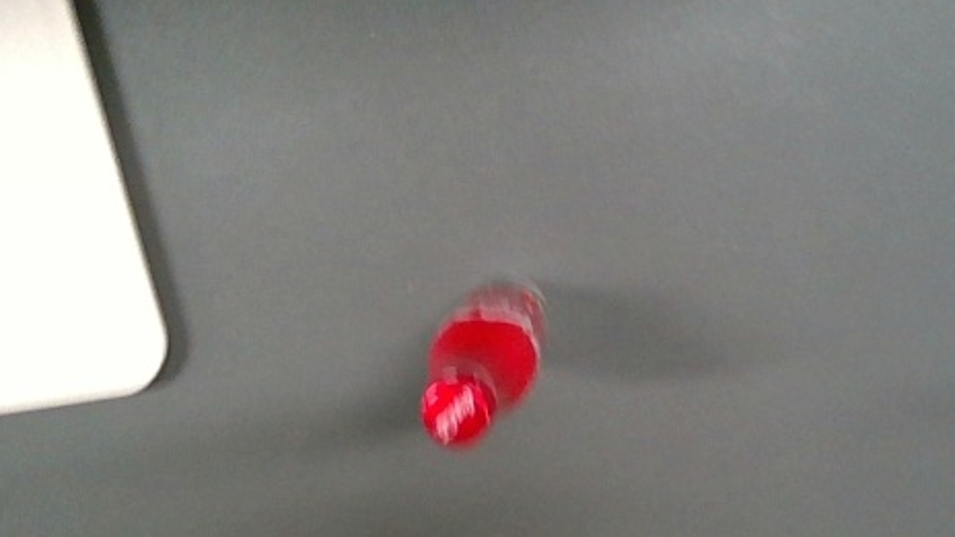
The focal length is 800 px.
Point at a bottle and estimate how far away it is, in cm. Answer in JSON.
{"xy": [484, 356], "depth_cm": 33.5}
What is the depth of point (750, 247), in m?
0.454
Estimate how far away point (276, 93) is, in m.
0.439
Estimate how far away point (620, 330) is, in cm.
46.8
